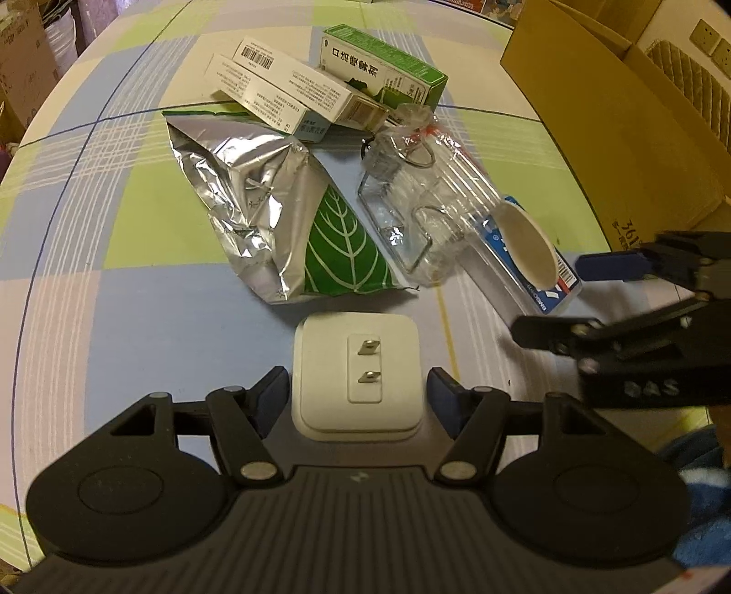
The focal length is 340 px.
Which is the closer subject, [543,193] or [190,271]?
[190,271]

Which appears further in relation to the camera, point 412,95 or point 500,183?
point 500,183

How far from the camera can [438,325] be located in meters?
0.200

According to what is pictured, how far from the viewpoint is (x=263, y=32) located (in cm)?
31.6

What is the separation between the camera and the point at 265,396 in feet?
0.368

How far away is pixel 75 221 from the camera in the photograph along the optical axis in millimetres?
189

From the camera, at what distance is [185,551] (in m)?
0.036

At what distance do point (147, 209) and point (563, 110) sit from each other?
0.402 m

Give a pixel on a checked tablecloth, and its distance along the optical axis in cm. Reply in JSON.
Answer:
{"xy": [113, 283], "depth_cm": 17.7}

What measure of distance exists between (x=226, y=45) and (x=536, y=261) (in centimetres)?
38.8

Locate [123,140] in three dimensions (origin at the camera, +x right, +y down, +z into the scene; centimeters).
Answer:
(-20.9, -13.3, 22.4)

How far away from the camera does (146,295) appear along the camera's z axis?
0.179m

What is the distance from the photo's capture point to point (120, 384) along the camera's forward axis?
15.6 centimetres

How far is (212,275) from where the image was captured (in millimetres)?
191

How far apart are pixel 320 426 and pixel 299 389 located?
0.056 ft

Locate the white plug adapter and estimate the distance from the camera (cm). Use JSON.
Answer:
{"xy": [357, 373], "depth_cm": 13.9}

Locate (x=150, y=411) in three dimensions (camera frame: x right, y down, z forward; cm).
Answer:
(-6.0, 3.4, 7.9)

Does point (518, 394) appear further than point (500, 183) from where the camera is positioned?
No

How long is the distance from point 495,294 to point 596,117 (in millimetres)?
224
